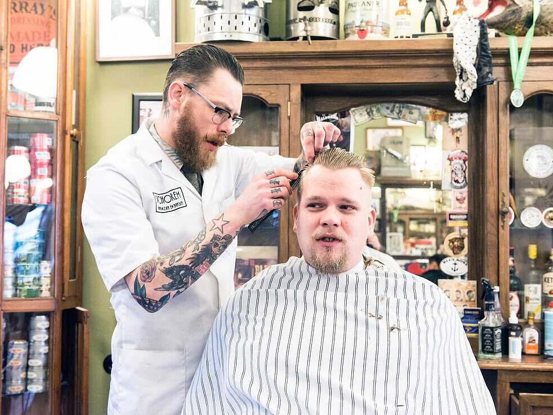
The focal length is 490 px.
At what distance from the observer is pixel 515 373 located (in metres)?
2.13

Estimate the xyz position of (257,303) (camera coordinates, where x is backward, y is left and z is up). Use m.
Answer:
(-1.55, 0.06, -0.30)

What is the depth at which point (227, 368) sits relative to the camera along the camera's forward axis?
139cm

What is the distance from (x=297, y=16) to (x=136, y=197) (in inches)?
51.0

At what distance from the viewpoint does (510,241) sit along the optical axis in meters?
2.36

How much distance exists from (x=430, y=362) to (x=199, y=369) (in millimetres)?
665

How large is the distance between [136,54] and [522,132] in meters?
2.02

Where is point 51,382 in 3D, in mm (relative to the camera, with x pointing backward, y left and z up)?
(-2409, 1097, -851)

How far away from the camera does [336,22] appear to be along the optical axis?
7.62 feet

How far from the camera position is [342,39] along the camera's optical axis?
2442 millimetres

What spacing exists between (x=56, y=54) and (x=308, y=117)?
1.29 m

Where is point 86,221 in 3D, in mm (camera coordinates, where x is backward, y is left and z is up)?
(-1431, 550, -40)

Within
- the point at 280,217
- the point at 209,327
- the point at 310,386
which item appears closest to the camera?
the point at 310,386

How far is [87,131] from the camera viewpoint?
9.03ft

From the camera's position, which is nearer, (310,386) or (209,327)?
(310,386)

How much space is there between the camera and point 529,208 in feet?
7.77

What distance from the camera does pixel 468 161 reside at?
249cm

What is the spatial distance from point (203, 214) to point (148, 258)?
276 mm

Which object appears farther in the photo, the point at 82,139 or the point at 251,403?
the point at 82,139

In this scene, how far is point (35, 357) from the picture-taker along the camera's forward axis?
2423 mm

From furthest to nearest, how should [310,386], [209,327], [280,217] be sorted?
[280,217] > [209,327] > [310,386]

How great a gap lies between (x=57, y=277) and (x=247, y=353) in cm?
143

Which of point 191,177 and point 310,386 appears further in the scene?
point 191,177
